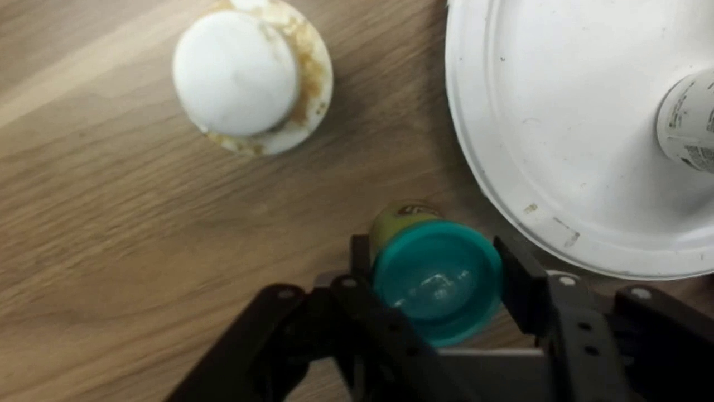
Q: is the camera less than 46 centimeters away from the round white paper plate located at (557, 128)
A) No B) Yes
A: B
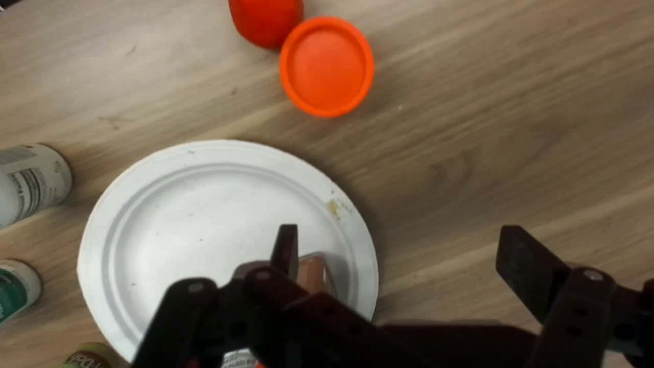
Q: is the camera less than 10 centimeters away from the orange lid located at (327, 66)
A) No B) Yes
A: A
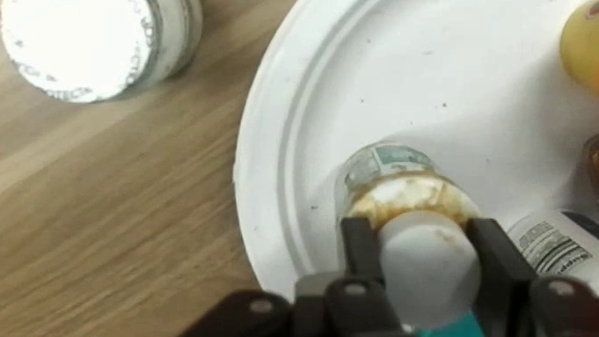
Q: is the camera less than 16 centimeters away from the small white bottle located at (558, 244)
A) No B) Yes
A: A
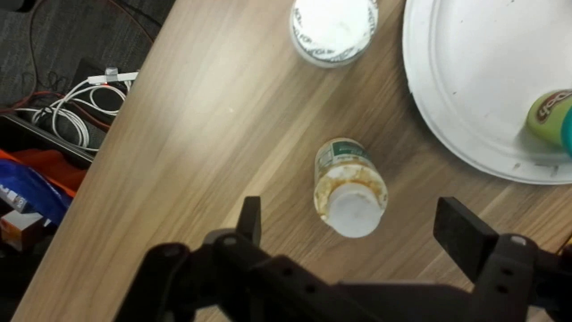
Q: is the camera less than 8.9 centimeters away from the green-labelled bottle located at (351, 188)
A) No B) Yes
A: A
